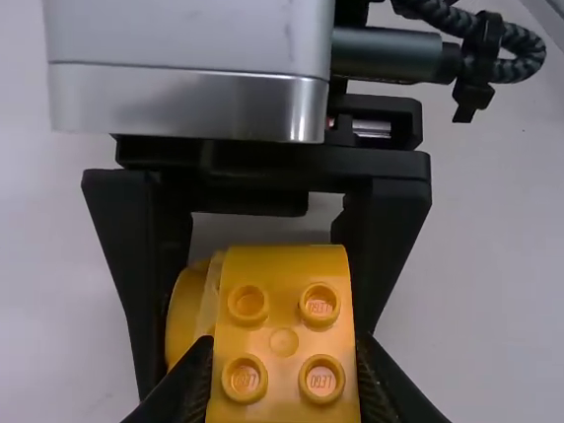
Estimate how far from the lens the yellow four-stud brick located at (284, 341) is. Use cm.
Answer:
8.7 centimetres
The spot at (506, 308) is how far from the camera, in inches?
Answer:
6.6 inches
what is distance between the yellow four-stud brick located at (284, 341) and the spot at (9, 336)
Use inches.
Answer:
4.9 inches
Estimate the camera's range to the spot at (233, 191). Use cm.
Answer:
15.4 centimetres
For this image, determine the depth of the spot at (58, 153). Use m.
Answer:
0.215 metres
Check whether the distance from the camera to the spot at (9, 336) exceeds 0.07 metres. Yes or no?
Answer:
Yes
